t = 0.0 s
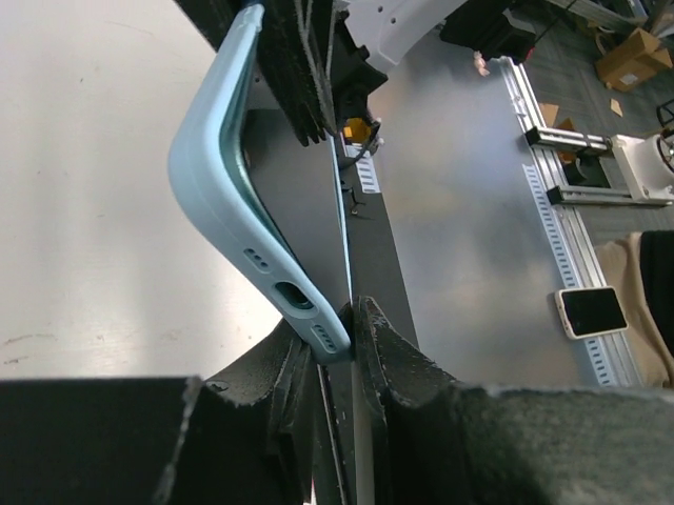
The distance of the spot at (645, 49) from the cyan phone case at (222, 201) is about 319.0 centimetres.
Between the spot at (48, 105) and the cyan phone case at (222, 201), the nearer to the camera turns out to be the cyan phone case at (222, 201).
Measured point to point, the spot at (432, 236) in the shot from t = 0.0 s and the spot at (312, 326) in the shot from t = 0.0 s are 50.5 centimetres apart.
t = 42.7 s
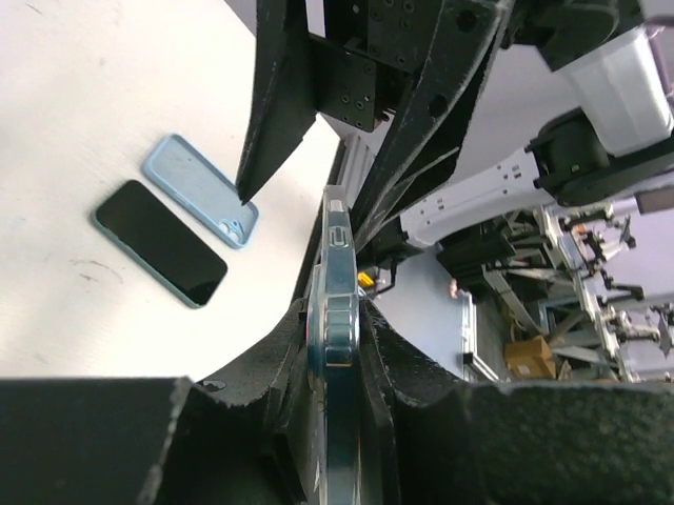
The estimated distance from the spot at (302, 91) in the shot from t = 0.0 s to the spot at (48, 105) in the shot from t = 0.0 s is 37.8 centimetres.
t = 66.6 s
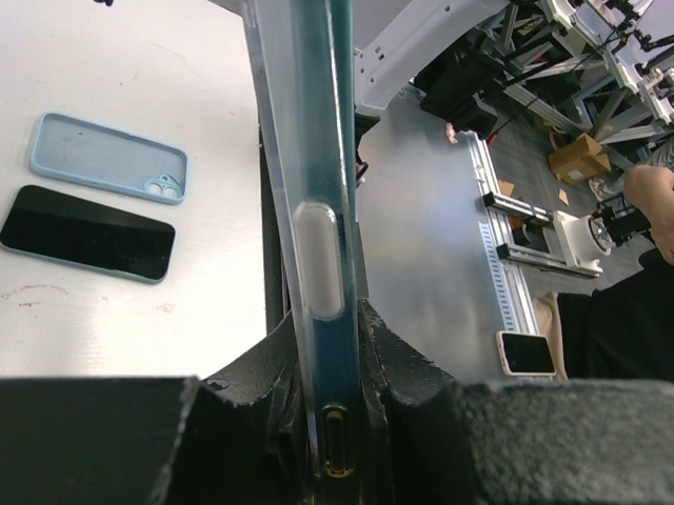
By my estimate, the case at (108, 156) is 44.7 centimetres from the camera.
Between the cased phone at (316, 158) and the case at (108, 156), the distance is 46.5 centimetres.
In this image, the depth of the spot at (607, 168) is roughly 307.3 centimetres.
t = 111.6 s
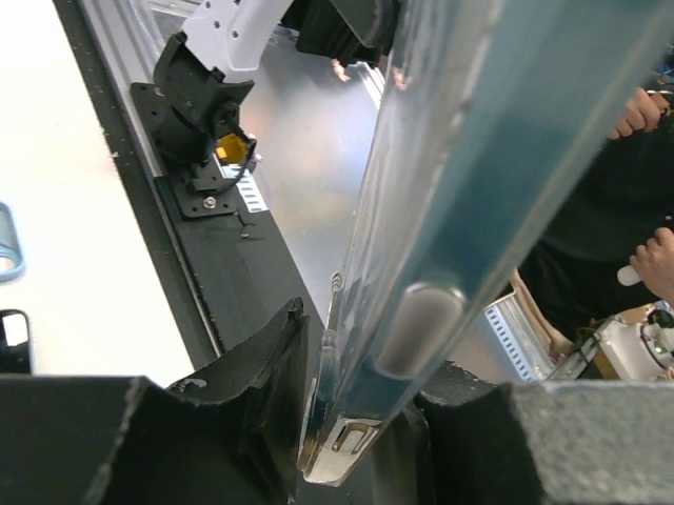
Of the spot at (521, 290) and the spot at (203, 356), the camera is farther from the spot at (521, 290).
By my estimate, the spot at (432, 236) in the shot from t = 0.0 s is 58.1 centimetres from the camera.
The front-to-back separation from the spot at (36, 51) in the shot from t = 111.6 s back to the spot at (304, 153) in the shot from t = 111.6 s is 18.8 centimetres.
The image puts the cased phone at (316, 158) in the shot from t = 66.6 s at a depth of 6.4 centimetres.
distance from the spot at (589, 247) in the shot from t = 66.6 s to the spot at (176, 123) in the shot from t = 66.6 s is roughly 91.2 centimetres
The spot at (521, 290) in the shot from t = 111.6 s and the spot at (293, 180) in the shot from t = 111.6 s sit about 54.3 centimetres from each other.
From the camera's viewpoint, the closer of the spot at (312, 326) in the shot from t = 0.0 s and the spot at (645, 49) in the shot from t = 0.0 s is the spot at (312, 326) in the shot from t = 0.0 s.
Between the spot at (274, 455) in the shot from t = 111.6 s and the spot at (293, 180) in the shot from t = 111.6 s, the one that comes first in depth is the spot at (274, 455) in the shot from t = 111.6 s.
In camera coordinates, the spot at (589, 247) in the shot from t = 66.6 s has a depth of 95.2 centimetres.
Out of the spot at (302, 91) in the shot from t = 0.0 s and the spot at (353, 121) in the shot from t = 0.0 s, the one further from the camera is the spot at (353, 121) in the shot from t = 0.0 s.
